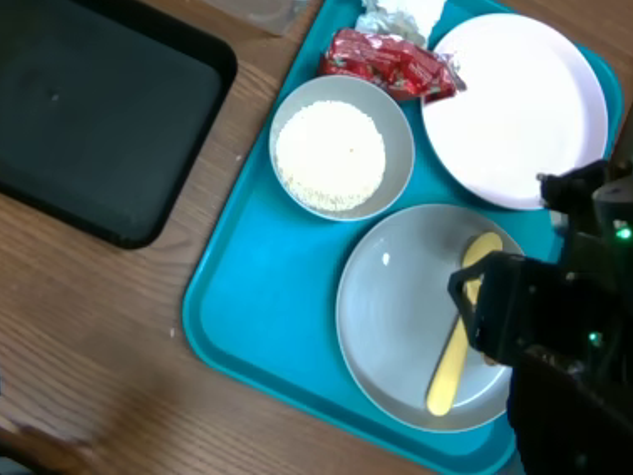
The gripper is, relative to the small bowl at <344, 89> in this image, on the left.
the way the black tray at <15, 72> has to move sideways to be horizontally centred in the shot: right.
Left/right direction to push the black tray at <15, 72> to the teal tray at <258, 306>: right.
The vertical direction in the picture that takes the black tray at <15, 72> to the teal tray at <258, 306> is down.
